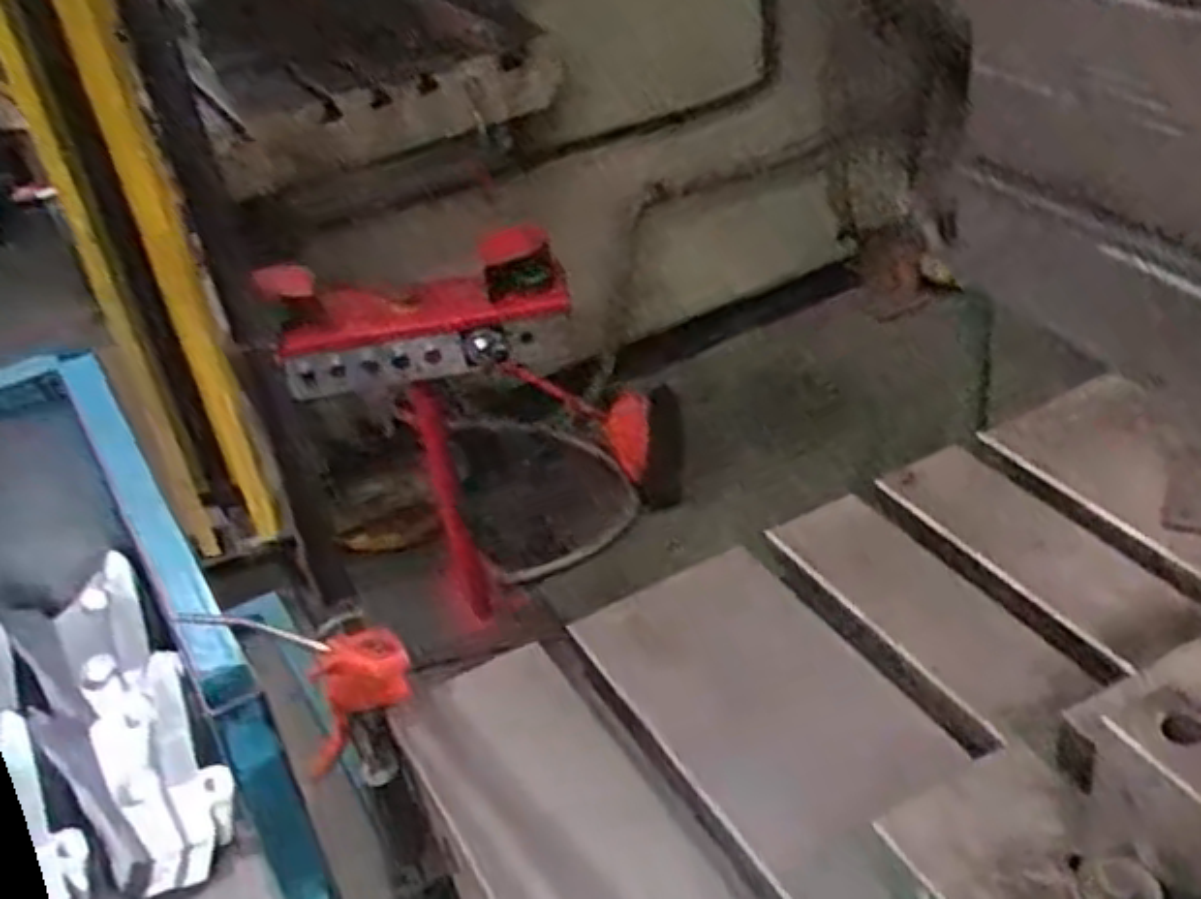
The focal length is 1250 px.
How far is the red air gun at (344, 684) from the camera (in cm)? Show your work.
Edge pixels: (182, 613), (324, 775)
True span: about 14.3 cm
Span in pixels = sqrt((324 - 182)^2 + (775 - 613)^2) = 215 px
Distance = focal length * true span / span in pixels = 1250 * 14.3 / 215 = 83.1 cm
